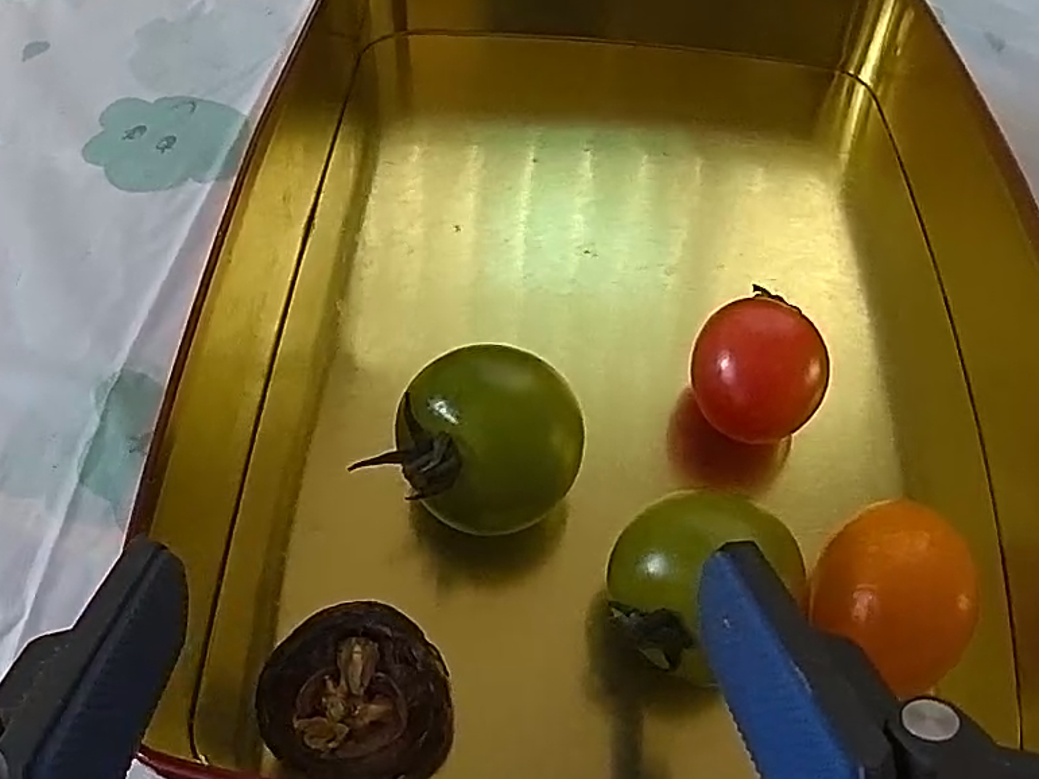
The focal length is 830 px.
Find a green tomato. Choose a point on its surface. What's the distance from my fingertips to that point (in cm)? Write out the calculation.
Where the fingertips would meet: pixel (440, 550), depth: about 13.1 cm
Green tomato: pixel (487, 434), depth: about 14.9 cm
Ahead = object depth - fingertip depth = 14.9 - 13.1 = 1.8 cm
Right of the fingertips: about 0.8 cm
Down from the fingertips: about -1.7 cm
Distance = sqrt(ahead^2 + right^2 + down^2) = sqrt(1.8^2 + 0.8^2 + (-1.7)^2) = 2.6 cm
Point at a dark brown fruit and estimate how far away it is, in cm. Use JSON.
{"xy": [352, 697], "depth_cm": 13.0}
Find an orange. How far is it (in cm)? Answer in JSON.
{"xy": [899, 605], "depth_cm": 12.7}
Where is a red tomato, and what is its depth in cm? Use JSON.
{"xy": [758, 361], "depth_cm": 16.2}
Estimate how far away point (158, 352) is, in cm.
20.1
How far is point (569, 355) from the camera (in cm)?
19.6
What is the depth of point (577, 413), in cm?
15.8
